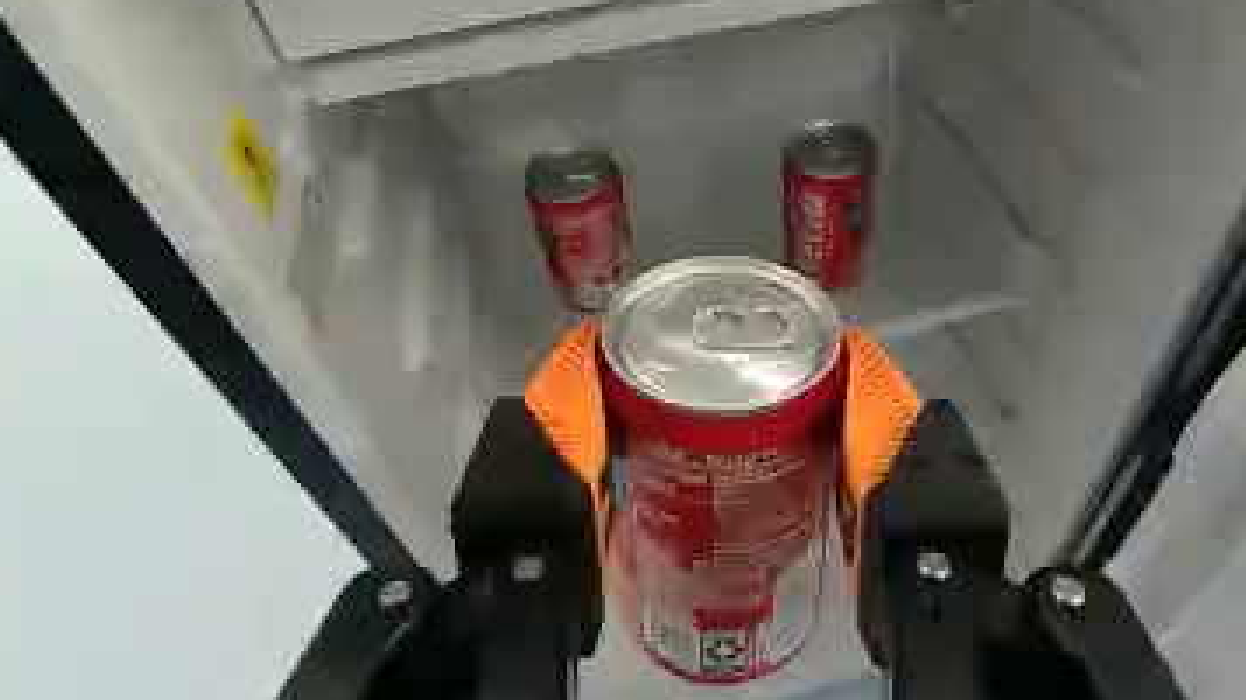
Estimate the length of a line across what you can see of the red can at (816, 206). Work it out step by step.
Physical size ≈ 5.2 cm
Opposite edges: (785, 206), (873, 206)
Size in the image = 873 − 785 = 88 px
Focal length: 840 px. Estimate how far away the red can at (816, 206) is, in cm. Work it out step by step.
Depth = focal length × physical size ÷ size in the image = 840 × 5.2 ÷ 88 = 49.6 cm
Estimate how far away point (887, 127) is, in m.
0.745
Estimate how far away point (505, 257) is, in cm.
65.7
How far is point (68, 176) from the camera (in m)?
0.236
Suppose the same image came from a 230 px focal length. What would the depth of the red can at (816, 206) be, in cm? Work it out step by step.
Depth = focal length × physical size ÷ size in the image = 230 × 5.2 ÷ 88 = 13.6 cm
